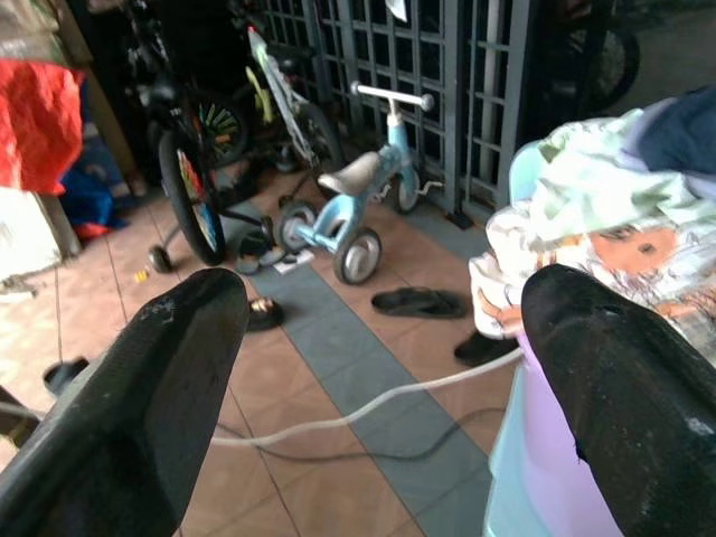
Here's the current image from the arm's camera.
how much farther is the spot at [20, 298] compared to the spot at [483, 282] -> Just about 1.081 metres.
what depth is the spot at [619, 430] at -> That's 0.070 metres.
How far is the spot at [619, 430] to the spot at [20, 298]? -> I'd say 1.824 metres.
Figure out whether the spot at [370, 256] or the spot at [156, 303] is nearer the camera. -> The spot at [156, 303] is closer.
Calculate the distance from the spot at [370, 256] to the spot at [342, 358]. -> Looks like 0.323 metres.
Given 0.04 metres, is the spot at [600, 460] nearer the camera than that? -> No.
From this vantage point, how far off is the spot at [342, 358]? -> It's 1.138 metres away.
Could you tell me how far apart the spot at [483, 282] and the spot at [156, 303] really are? -> I get 0.353 metres.
